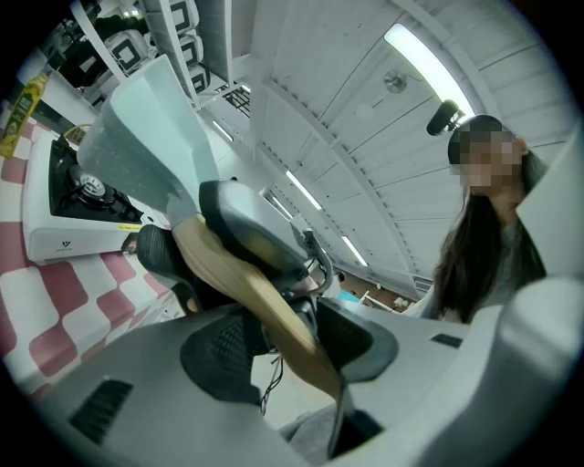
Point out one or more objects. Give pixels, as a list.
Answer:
- pan (151,137)
- stove (73,229)

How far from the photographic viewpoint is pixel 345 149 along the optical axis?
195.8cm

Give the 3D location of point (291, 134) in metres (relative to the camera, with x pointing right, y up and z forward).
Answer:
(0.010, 2.112, 2.567)

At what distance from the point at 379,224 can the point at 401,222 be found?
568 mm

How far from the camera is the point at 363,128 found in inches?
57.16

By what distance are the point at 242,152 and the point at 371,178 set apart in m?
4.33

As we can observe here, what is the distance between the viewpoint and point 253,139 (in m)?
3.50

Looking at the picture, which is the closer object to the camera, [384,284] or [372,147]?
[372,147]

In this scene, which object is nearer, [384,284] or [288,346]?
[288,346]

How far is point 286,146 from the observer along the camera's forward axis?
9.996ft

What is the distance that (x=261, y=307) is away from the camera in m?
0.08

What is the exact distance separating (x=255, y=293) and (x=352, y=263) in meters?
5.34

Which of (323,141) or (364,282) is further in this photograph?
(364,282)

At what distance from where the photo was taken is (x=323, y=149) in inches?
91.03

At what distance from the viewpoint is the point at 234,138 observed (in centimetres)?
417.3

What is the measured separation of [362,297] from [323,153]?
3943 millimetres

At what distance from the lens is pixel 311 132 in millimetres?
2160

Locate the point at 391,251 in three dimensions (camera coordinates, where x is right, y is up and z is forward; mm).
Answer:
(2465, -436, 2922)
